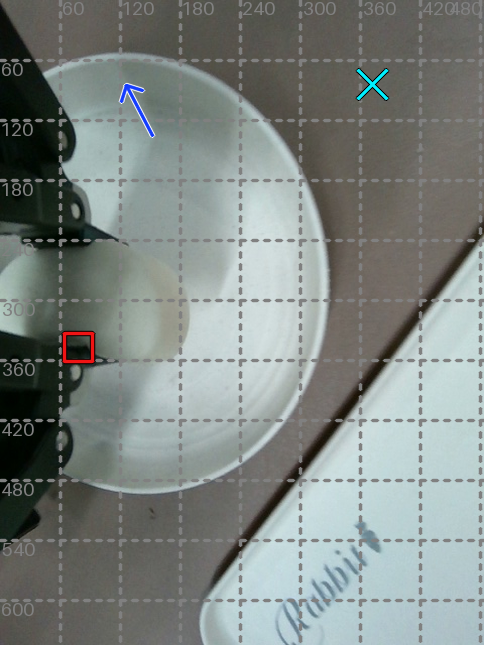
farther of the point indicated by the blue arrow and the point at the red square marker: The point indicated by the blue arrow
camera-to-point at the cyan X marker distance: 156 mm
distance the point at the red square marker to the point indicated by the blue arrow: 119 mm
